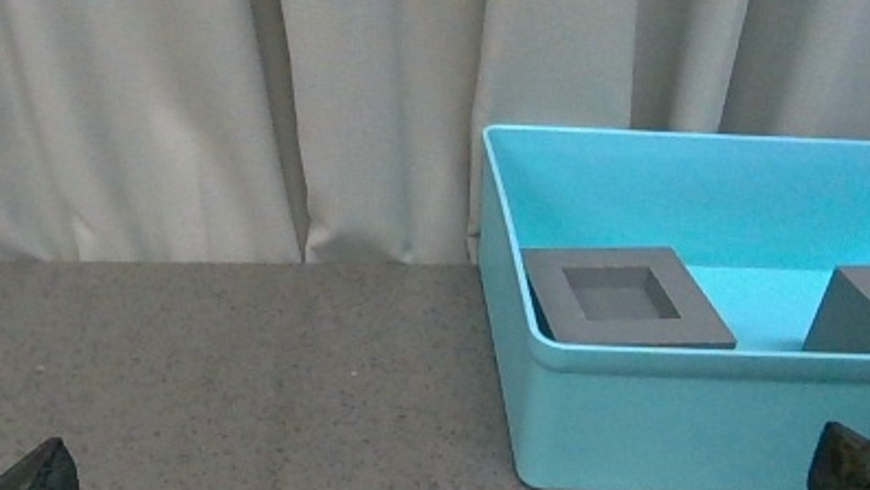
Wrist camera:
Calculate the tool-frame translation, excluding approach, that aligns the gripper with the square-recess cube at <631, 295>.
Go 14 centimetres right and 17 centimetres down.
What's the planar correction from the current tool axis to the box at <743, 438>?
The gripper should go 18 centimetres right and 20 centimetres down.
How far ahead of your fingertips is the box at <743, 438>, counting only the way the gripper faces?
25 centimetres.
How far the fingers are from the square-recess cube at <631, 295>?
Around 40 centimetres, I'd say.
